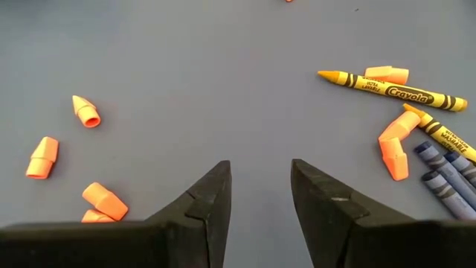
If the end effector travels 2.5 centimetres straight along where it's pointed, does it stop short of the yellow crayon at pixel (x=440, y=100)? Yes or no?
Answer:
yes
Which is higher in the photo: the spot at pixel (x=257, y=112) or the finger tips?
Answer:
the spot at pixel (x=257, y=112)
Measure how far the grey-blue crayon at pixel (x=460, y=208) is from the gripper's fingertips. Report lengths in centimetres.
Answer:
11.6 centimetres
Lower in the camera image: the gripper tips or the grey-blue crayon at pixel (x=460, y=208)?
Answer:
the grey-blue crayon at pixel (x=460, y=208)
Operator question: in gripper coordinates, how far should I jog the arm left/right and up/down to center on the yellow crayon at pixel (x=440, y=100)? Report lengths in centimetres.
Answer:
11.9 centimetres right and 2.1 centimetres up
